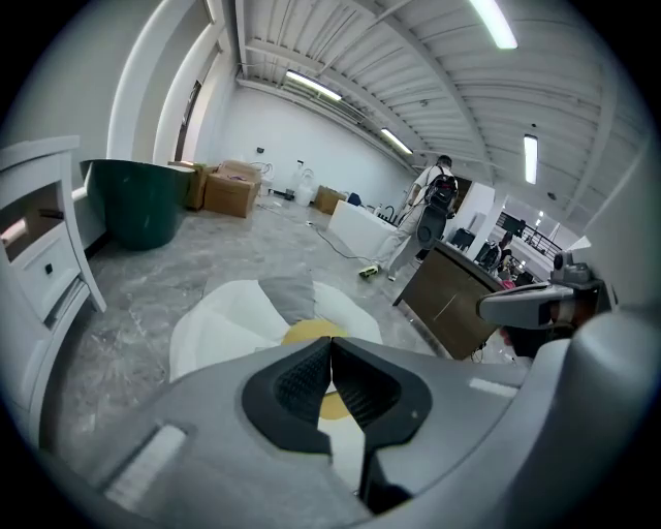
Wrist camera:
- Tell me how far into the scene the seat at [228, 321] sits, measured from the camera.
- ~0.48 m
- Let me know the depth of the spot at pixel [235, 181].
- ~1.54 m
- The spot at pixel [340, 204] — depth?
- ~2.60 m
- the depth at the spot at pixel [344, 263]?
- ~1.75 m
